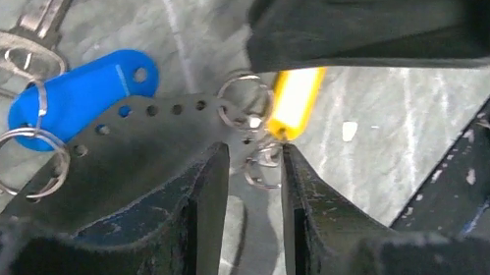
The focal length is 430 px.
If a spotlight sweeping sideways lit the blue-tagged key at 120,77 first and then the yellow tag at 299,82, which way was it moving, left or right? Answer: Right.
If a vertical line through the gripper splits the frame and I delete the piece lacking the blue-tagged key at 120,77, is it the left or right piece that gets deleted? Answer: Right.
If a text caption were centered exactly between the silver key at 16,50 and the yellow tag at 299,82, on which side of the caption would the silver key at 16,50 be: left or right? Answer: Left.
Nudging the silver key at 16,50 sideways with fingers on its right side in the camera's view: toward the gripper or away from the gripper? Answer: Away from the gripper.
